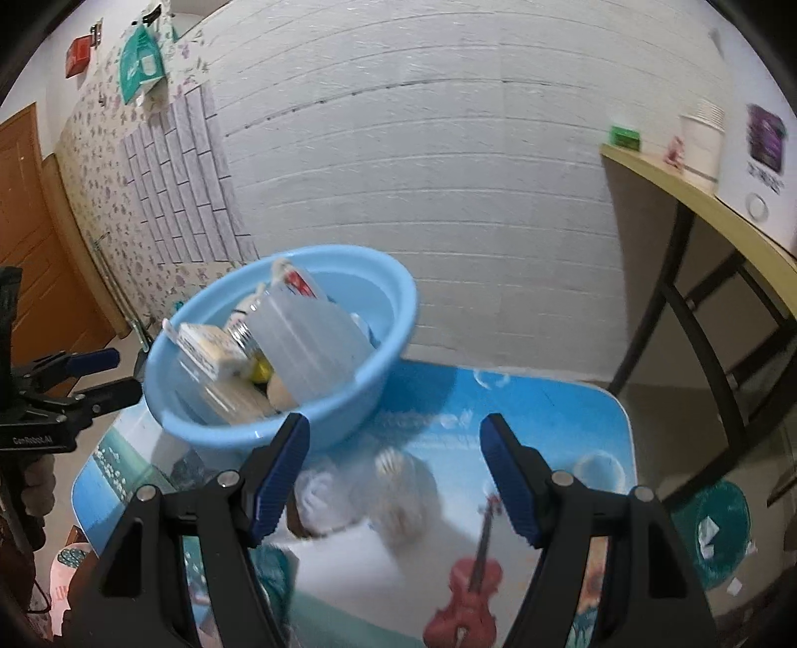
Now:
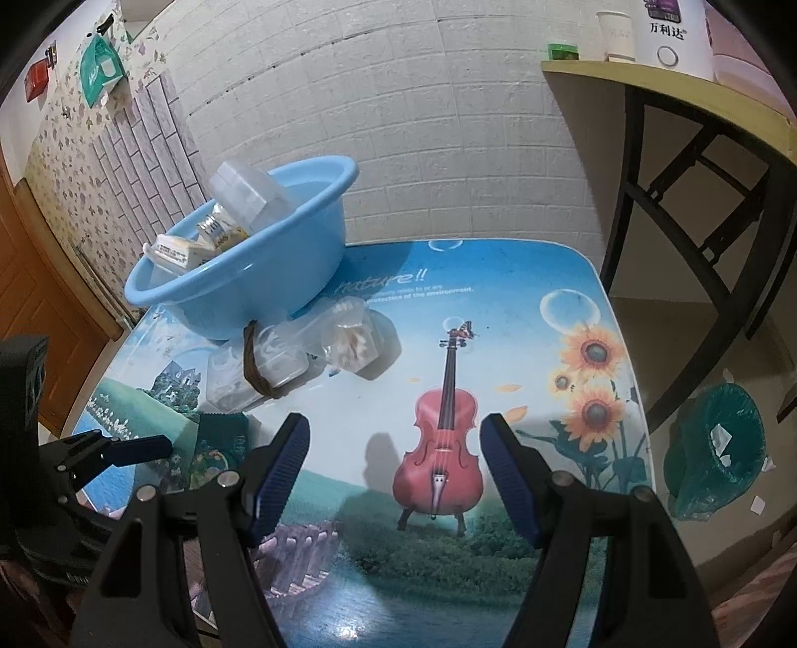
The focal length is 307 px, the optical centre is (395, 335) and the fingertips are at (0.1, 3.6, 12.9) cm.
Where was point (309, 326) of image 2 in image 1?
[354, 482]
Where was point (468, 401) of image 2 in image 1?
[496, 570]
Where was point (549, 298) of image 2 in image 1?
[583, 463]
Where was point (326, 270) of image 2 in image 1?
[370, 405]
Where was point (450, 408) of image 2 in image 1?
[479, 575]
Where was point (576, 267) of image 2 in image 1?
[612, 419]
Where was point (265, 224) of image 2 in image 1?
[316, 393]
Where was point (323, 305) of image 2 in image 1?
[366, 449]
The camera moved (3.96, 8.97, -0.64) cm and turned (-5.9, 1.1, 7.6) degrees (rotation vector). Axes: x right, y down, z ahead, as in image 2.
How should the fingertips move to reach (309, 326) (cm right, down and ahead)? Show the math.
In image 1: (354, 482)
Lens distortion: too large to triangulate
Estimated depth ≈ 20.3 cm
Right of the camera ≈ -5.9 cm
Down from the camera ≈ -0.7 cm
Offset = (right, down, depth) - fingertips = (-5.9, -0.7, 20.3) - (0.1, 3.6, 12.9) = (-6.0, -4.3, 7.4) cm
Is that point where the fingertips would close? no
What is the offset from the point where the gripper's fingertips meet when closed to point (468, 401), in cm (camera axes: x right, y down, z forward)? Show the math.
In image 1: (496, 570)
Lens distortion: too large to triangulate
Estimated depth ≈ 17.3 cm
Right of the camera ≈ 4.3 cm
Down from the camera ≈ 3.8 cm
Offset = (right, down, depth) - fingertips = (4.3, 3.8, 17.3) - (0.1, 3.6, 12.9) = (4.2, 0.2, 4.4) cm
Is that point where the fingertips would close? no
